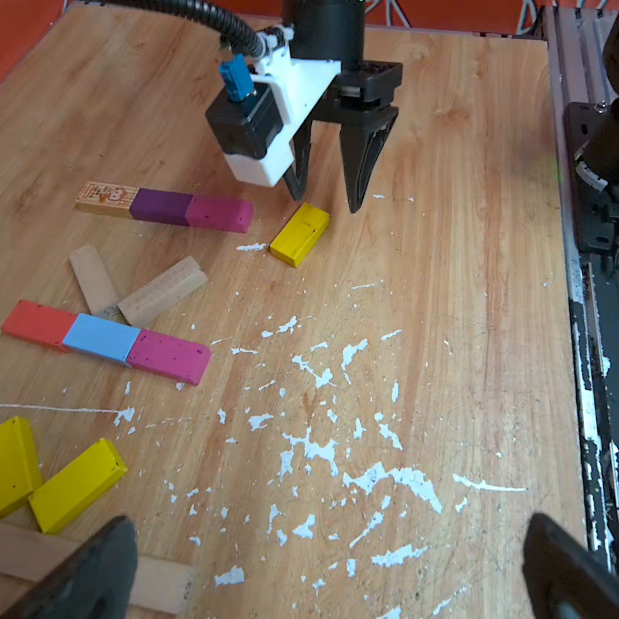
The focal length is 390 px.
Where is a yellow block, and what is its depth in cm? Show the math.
Location: (9, 465)
Opposite edges: (4, 422), (16, 509)
Apparent span = √((16 − 4)² + (509 − 422)²) = 88 px
Physical span ≈ 6.2 cm
Distance = focal length × physical span / apparent span = 390 × 6.2 / 88 = 27.5 cm
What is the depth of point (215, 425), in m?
0.303
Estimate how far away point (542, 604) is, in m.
0.087
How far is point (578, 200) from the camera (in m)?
0.387
